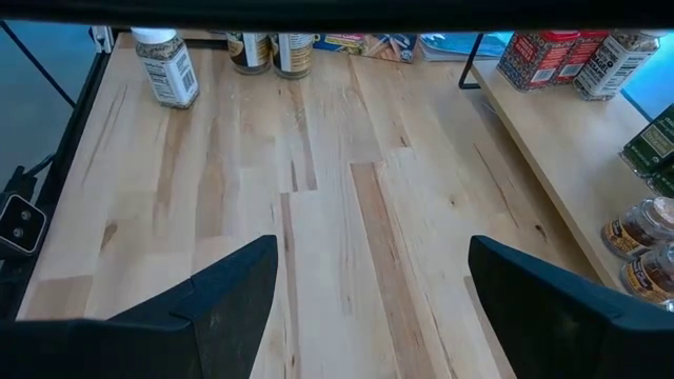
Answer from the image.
> After releasing the white-lidded spice jar seen at x=162, y=53, which way in the camera image should the wrist move to get to the green-lidded jar seen at x=647, y=153, left or right?
Right.
> If the image were rotated 90 degrees counterclockwise, would the green-lidded jar seen at x=647, y=153 be below or above the white-lidded spice jar seen at x=162, y=53?
Above.
> A crop window starts centred on the image; to bring it closer to the boxy red-lidded spice tin seen at x=537, y=51, should it slide left or right?
Right.
> If the hand sits mid-frame, which side of it, right or left, has less room to spare because of the boxy red-lidded spice tin seen at x=537, y=51?
Right.
> Rotating the picture 90 degrees counterclockwise, which would sit farther left, the green-lidded jar seen at x=647, y=153 or the white-lidded spice jar seen at x=162, y=53?
The white-lidded spice jar.
